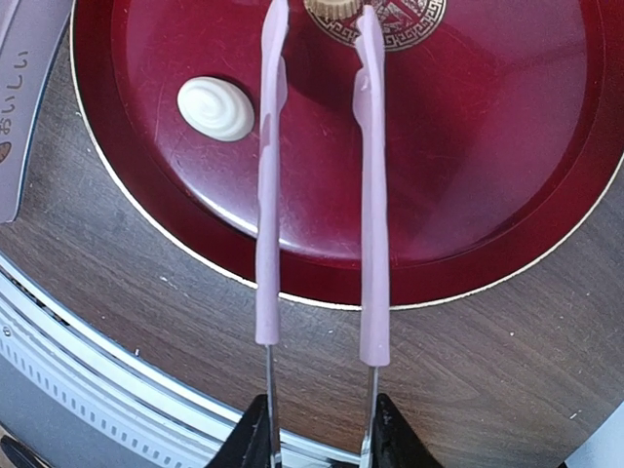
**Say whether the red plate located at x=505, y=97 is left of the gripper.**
no

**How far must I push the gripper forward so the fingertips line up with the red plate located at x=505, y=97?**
3.5in

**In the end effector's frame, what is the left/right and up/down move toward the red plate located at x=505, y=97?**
right 3.6in and up 3.7in

